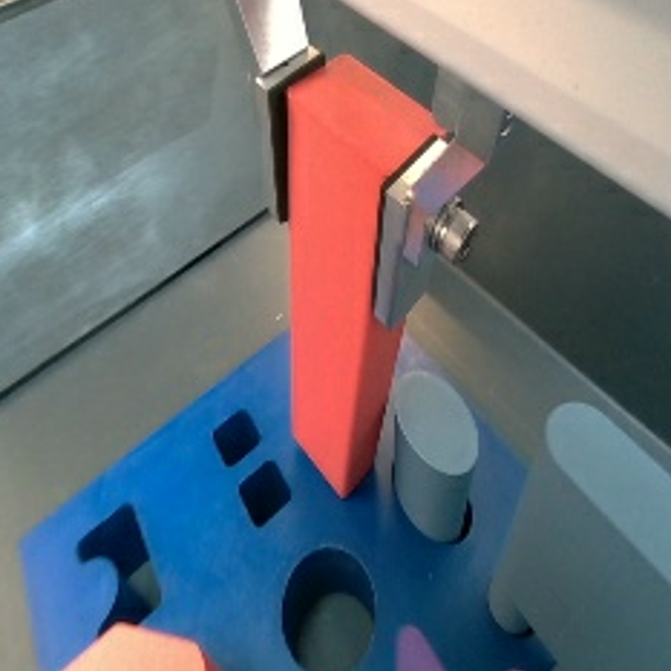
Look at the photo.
Q: Depth check: is the surface at (107, 70) in front of the surface at (594, 93) from the camera's point of view?
A: no
Q: From where this photo was taken, how far away is the surface at (571, 663) in centimetres? Roughly is fine. Just the number.
A: 16
Q: Camera-wise, the surface at (165, 27) or the surface at (306, 663), which is closer?
A: surface at (306, 663)
Q: I'd like to know the distance between the surface at (571, 663) and the surface at (594, 93). Answer in centimetres. Roughly is fine. Just the number.
A: 15
Q: The surface at (312, 519): more than 34 centimeters from the lens or not?
A: no
Q: Tell me how far into the scene the surface at (154, 537) sits, measured from the camera. Answer in centimetres. Roughly is fine. Just the number.
A: 23
Q: How far is the surface at (312, 519) from the surface at (306, 663) in centimetres? Roughly is fine. Just the number.
A: 6
